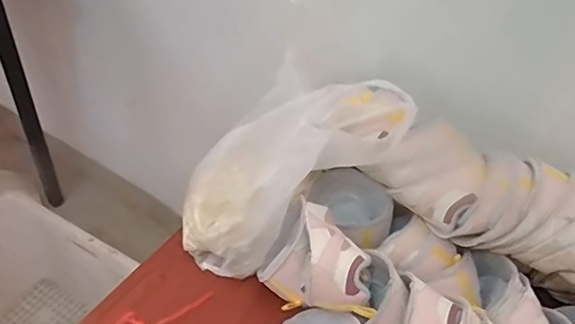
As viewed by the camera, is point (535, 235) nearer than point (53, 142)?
Yes

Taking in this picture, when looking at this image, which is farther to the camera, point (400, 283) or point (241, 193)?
point (241, 193)

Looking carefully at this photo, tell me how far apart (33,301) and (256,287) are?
0.740 meters

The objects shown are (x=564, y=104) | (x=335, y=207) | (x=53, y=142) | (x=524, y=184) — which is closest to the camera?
(x=524, y=184)

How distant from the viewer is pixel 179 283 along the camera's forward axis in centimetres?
59.7

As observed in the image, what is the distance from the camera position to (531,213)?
0.521 meters

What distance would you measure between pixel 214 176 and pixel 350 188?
200mm

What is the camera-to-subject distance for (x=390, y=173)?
575 mm

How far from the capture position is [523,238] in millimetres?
523

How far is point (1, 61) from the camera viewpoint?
1051 millimetres

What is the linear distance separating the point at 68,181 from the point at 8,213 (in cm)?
41.5

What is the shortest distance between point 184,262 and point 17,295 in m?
0.642

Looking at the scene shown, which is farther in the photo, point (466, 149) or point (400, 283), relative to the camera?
point (466, 149)

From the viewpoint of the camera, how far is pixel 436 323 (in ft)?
1.542

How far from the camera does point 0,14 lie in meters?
1.016

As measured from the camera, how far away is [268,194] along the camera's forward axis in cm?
56.0

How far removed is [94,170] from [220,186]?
89.7cm

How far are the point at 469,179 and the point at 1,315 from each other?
100.5cm

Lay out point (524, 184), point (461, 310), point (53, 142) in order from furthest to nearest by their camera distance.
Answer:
point (53, 142) > point (524, 184) > point (461, 310)

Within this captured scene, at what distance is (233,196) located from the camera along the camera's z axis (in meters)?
0.590

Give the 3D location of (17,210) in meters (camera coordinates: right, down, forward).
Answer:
(-0.538, 0.097, 0.962)

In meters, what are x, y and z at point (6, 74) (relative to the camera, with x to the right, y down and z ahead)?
(-0.629, -0.195, 1.085)

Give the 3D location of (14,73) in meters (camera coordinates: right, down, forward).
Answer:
(-0.623, -0.202, 1.106)
